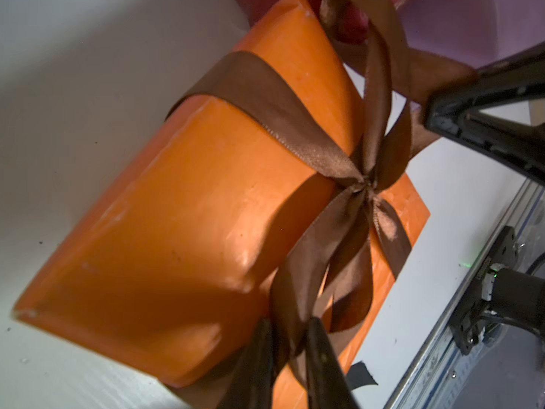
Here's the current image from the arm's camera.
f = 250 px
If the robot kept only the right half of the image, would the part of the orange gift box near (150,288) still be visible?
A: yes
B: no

B

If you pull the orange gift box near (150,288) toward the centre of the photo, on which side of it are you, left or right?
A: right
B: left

A

